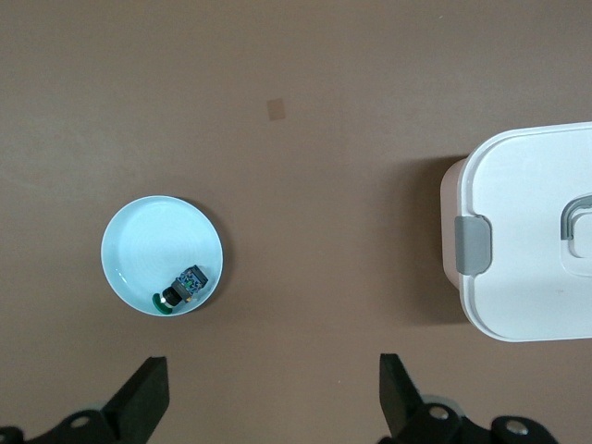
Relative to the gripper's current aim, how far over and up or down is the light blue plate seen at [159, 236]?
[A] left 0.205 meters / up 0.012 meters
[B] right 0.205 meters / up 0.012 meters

A

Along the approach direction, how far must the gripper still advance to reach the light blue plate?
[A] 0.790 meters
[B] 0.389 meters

B

